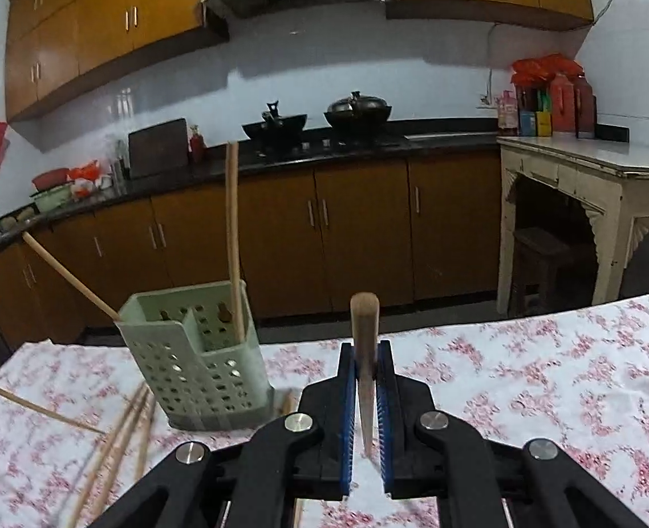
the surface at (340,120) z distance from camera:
1.51 m
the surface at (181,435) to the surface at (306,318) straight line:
1.35 m
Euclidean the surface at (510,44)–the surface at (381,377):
2.22 m
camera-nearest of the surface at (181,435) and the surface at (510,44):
The surface at (181,435)
